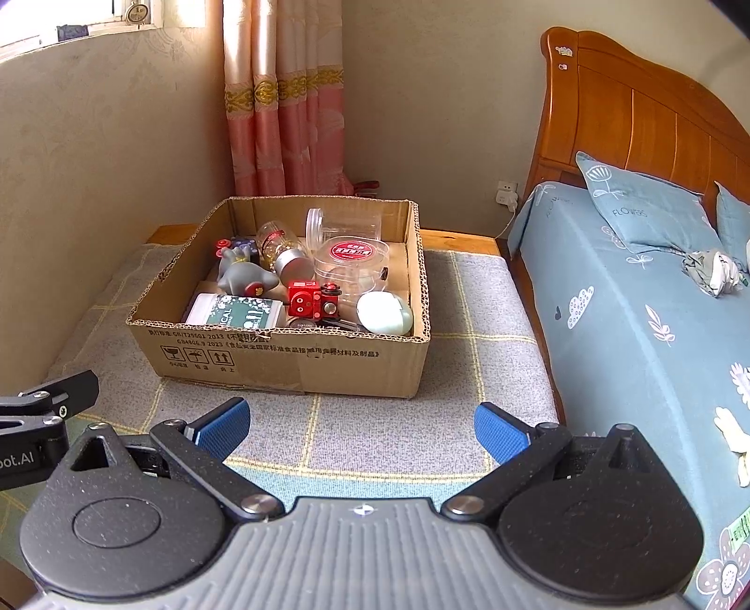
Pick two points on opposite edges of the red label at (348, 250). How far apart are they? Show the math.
Physical size ≈ 4.5 cm
Opposite edges: (330, 250), (373, 250)
Size in the image = 373 − 330 = 43 px
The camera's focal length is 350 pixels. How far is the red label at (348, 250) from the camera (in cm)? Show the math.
Distance from the camera = focal length × physical size / size in the image = 350 × 4.5 / 43 = 36.6 cm
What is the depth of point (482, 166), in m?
1.256
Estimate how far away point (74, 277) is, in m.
0.338
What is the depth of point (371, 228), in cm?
44.5
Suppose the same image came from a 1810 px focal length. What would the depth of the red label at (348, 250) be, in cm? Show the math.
Distance from the camera = focal length × physical size / size in the image = 1810 × 4.5 / 43 = 189.4 cm
